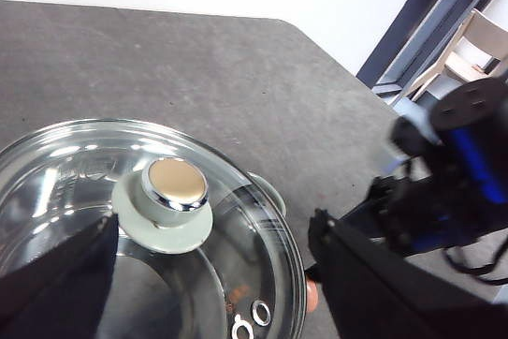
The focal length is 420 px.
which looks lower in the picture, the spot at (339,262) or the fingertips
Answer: the spot at (339,262)
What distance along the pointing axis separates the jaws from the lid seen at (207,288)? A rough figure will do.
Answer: 19 cm
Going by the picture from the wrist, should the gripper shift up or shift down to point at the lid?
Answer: down
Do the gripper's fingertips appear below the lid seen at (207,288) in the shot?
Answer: no
